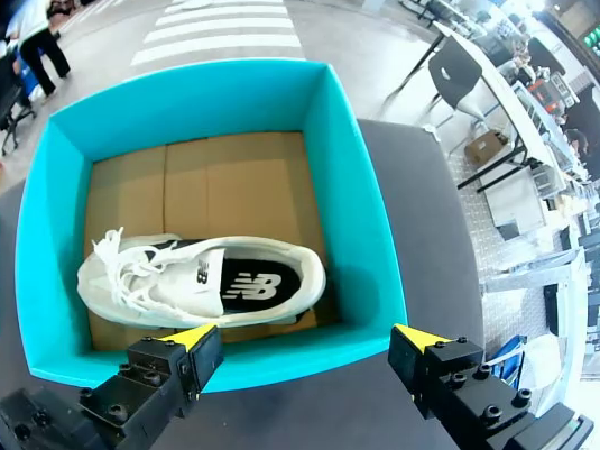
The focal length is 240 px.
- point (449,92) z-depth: 1087 mm
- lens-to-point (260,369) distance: 145 mm
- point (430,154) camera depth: 423 mm
